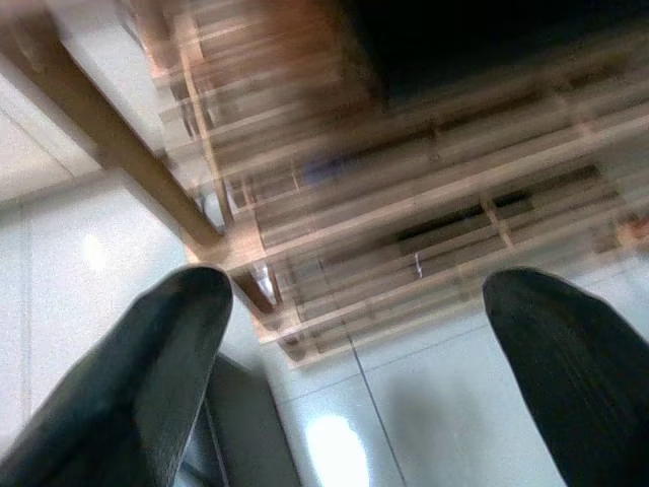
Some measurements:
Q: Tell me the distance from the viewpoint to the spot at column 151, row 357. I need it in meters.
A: about 0.064 meters
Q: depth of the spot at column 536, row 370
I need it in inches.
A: about 3.2 inches
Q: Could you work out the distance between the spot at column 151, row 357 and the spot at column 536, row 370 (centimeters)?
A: about 7.1 centimeters
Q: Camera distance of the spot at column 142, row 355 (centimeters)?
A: about 6.4 centimeters
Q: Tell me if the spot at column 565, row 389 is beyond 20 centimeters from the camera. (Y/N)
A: N
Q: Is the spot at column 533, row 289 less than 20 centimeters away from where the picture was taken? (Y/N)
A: Y
